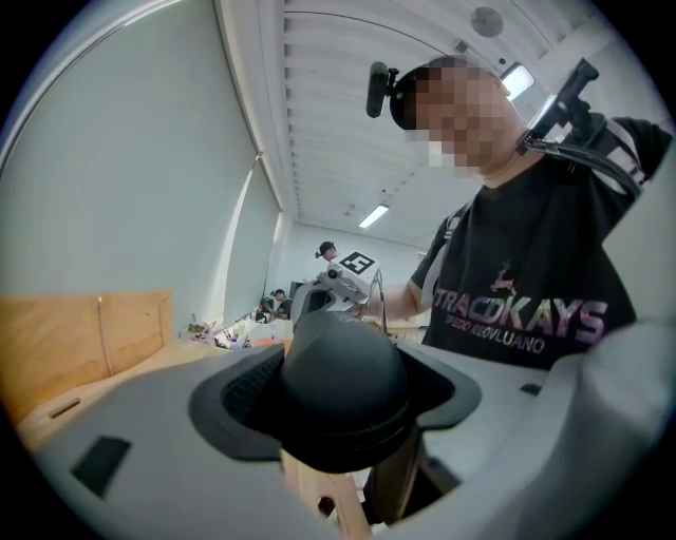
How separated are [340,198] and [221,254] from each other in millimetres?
2372

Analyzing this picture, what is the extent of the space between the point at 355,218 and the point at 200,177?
330.5 centimetres

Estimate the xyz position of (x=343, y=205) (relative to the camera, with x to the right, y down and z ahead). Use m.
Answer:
(0.099, -1.321, 3.214)

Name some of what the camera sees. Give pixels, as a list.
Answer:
- case (343, 369)

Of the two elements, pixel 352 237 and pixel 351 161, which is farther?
pixel 352 237

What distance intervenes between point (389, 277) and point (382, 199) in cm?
225.0

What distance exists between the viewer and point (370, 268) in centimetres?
28.3

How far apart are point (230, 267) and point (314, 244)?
265.6cm

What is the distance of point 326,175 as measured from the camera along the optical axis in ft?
7.777

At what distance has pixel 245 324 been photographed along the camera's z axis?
1874mm

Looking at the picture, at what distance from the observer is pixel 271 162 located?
1792 millimetres

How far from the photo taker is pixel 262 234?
94.16 inches

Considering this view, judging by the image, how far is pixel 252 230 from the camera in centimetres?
196.1

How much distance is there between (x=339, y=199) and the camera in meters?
3.035

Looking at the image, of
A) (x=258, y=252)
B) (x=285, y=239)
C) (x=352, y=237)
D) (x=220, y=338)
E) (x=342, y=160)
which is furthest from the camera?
(x=352, y=237)

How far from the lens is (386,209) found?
2.553m

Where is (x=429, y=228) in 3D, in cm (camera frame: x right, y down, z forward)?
(218.1, -95.9, 350.5)

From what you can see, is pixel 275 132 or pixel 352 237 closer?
pixel 275 132
